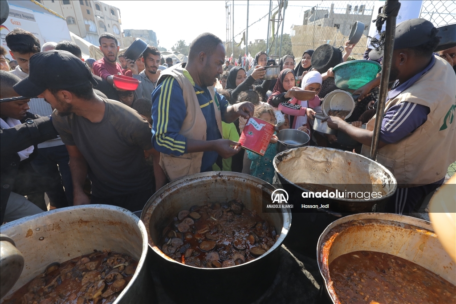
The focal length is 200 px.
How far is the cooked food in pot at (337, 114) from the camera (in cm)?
290.0
